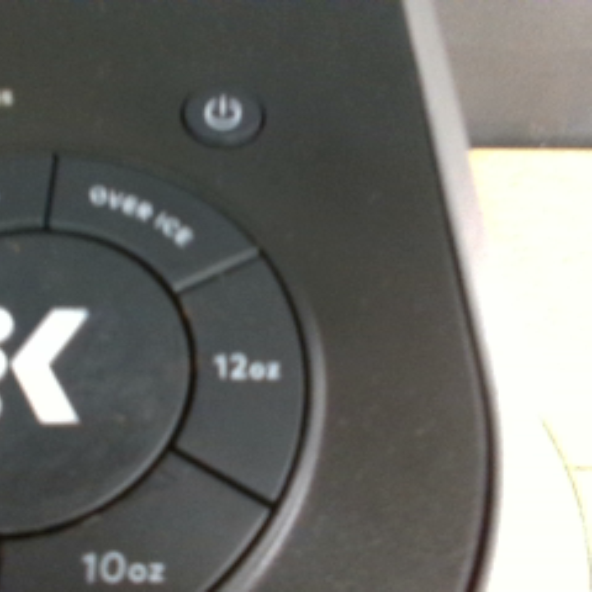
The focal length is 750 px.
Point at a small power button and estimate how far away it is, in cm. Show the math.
Position in the image: (220, 117)
Endpoints: (186, 118), (262, 118)
Size in pixels = 262 - 186 = 76 px
Actual size ≈ 1.1 cm
Distance = focal length · actual size / size in pixels = 750 · 1.1 / 76 = 10.9 cm
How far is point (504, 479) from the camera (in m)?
0.084
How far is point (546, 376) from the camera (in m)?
0.436
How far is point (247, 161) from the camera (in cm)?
10.7
